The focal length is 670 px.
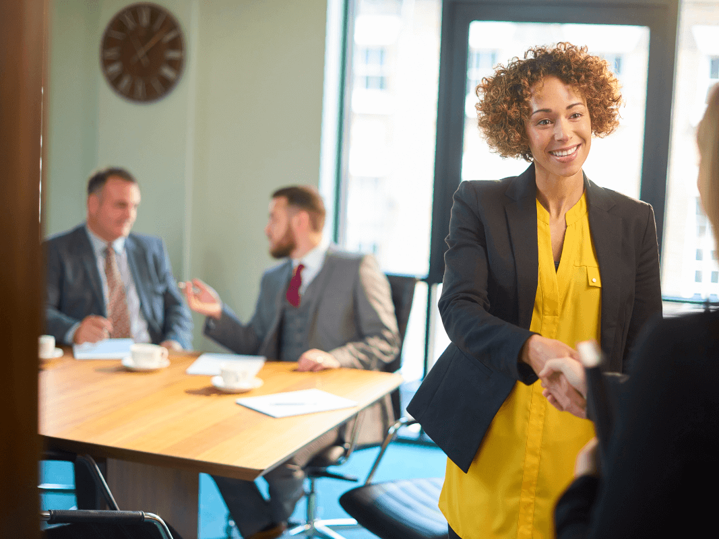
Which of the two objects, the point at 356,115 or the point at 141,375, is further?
the point at 356,115

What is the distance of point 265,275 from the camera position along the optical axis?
3.20m

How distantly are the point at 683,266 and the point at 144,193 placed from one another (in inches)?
126

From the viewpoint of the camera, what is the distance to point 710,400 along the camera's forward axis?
57cm

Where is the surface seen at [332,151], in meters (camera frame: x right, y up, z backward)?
(-0.17, 0.76, -4.28)

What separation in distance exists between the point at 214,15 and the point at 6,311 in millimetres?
4080

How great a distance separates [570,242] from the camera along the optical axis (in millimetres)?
1201

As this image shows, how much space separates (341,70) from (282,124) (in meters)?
0.56

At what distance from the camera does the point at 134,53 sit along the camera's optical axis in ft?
13.6

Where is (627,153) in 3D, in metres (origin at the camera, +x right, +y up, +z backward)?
(1.44, 0.62, -3.55)

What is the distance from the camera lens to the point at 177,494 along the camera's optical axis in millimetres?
2102

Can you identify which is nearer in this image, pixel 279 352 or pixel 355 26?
pixel 279 352

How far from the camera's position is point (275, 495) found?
8.08ft

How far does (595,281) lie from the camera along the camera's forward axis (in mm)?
1168

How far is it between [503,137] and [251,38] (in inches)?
131

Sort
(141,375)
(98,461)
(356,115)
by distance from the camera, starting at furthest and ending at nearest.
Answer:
1. (356,115)
2. (141,375)
3. (98,461)

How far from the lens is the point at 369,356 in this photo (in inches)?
108

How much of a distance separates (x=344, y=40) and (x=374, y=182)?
36.7 inches

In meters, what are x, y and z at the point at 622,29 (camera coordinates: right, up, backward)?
(1.35, 1.24, -3.41)

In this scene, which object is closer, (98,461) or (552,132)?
(552,132)

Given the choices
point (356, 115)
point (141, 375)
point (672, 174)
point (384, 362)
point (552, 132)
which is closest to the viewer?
point (552, 132)

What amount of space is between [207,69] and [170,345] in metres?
1.99

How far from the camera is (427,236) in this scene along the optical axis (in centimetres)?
419
